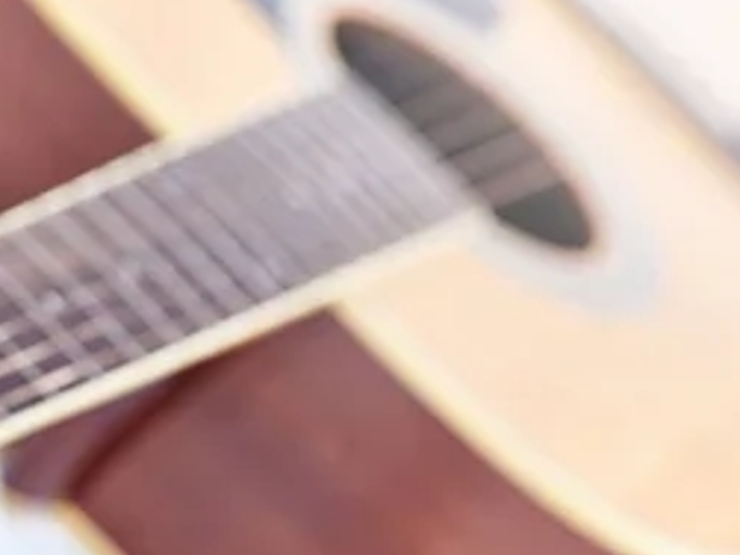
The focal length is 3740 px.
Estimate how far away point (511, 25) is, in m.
1.219
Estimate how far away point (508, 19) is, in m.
1.221
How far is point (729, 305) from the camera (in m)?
1.142
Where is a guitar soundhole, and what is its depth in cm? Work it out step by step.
Position in the image: (470, 137)
Opposite edges: (346, 22), (591, 243)
Span in pixels = √((591 − 346)² + (243 − 22)²) = 330 px
Real span ≈ 10.1 cm
Distance from the camera = focal length × real span / span in pixels = 3740 × 10.1 / 330 = 114.5 cm
